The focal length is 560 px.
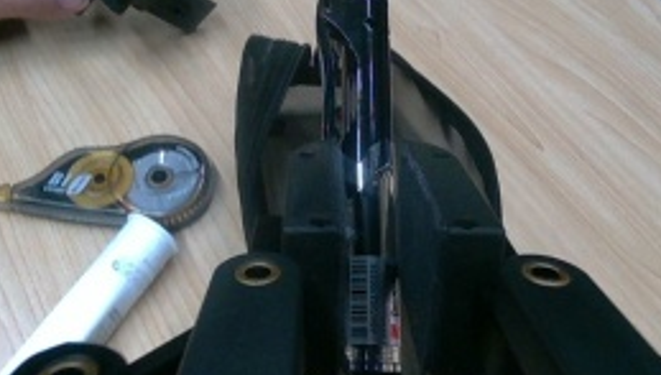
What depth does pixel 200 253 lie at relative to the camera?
10.03 inches

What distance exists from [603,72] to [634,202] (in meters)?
0.101

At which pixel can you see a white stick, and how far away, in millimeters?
(98,289), 216 millimeters

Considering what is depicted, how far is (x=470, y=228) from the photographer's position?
0.251ft

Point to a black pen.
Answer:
(356, 36)

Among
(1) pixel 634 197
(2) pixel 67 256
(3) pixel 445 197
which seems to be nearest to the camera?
(3) pixel 445 197

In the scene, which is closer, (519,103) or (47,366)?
(47,366)

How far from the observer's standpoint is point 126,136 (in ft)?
0.938

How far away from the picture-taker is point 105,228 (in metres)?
0.256

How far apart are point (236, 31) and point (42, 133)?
0.129 meters

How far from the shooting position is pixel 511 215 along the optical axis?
0.946ft

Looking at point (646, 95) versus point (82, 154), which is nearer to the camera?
point (82, 154)

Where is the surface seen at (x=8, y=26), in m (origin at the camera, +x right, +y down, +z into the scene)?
(-0.191, -0.096, 0.318)

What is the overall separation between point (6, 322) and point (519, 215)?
0.797 ft

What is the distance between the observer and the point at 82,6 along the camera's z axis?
29.0 cm

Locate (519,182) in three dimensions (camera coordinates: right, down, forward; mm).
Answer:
(101, -3, 301)

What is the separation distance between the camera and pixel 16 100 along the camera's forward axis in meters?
0.289

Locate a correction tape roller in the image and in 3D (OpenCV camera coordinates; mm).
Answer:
(113, 174), at (-101, -6, 256)

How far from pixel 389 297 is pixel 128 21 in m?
0.297

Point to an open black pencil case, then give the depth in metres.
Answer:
[266,93], 0.219 metres

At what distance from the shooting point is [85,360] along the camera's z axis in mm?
61
